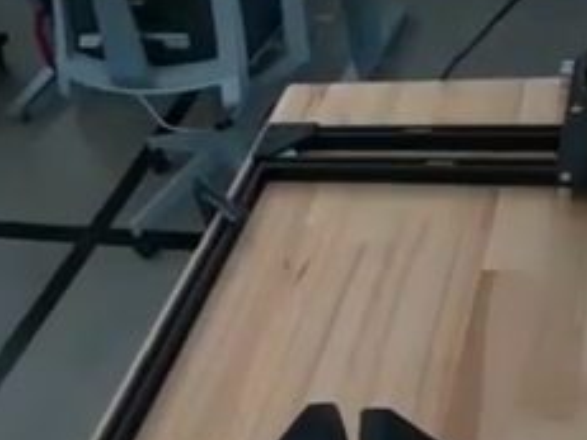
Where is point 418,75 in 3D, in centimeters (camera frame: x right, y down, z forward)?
(39.7, -45.7, 271.3)

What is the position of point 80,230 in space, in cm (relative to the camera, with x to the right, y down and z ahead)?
(-62.8, 3.3, 241.3)

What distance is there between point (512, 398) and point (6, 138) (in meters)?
2.635

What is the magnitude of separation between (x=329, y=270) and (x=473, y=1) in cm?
245.3

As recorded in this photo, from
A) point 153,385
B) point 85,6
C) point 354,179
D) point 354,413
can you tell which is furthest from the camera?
point 85,6

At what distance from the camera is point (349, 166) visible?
879mm

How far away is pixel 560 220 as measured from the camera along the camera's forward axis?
766 millimetres

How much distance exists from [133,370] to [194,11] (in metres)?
1.209

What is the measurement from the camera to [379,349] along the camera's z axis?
689mm

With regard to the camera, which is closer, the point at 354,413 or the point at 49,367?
the point at 354,413

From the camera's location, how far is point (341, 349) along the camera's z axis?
27.49 inches

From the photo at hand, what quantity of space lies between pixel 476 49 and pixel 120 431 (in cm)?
234.1

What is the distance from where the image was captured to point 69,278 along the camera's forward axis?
88.13 inches

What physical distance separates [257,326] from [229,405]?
0.294 ft

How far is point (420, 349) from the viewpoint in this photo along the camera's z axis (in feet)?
2.231

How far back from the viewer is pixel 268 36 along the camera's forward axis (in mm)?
1869

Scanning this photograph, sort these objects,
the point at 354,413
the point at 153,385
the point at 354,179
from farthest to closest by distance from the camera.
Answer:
the point at 354,179 > the point at 153,385 > the point at 354,413

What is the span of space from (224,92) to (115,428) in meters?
1.256

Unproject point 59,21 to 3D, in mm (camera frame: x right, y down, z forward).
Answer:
(-540, -452, 1937)

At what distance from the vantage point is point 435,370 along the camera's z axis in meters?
0.660

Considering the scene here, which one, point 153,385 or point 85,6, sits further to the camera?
point 85,6

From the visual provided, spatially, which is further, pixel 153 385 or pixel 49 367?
pixel 49 367

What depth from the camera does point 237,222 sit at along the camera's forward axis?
85.1cm
